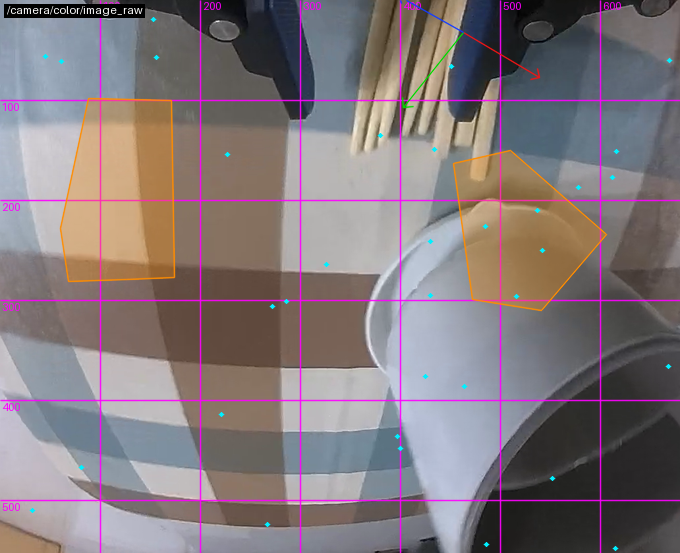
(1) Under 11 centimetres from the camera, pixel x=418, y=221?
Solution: No
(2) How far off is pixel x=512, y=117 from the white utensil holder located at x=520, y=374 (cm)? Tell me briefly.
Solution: Close to 10.9 centimetres.
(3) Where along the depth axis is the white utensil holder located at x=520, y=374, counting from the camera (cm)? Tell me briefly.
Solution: About 9.9 centimetres from the camera.
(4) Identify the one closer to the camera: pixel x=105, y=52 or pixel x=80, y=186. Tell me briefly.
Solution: Closer: pixel x=105, y=52
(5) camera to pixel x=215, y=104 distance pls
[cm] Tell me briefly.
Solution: Depth: 13.7 centimetres.
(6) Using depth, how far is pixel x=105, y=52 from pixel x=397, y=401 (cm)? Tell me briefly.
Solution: About 18.1 centimetres.
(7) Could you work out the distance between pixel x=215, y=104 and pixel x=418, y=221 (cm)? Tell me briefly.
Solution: Straight line: 9.8 centimetres.
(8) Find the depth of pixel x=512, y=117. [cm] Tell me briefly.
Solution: 15.0 centimetres.
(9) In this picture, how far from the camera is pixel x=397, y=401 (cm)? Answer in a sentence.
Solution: I'd say 16.1 centimetres.
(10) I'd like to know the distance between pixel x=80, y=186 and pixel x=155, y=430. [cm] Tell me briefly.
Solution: Straight line: 17.5 centimetres.
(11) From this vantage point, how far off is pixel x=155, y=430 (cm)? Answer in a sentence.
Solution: It's roughly 24.8 centimetres from the lens.
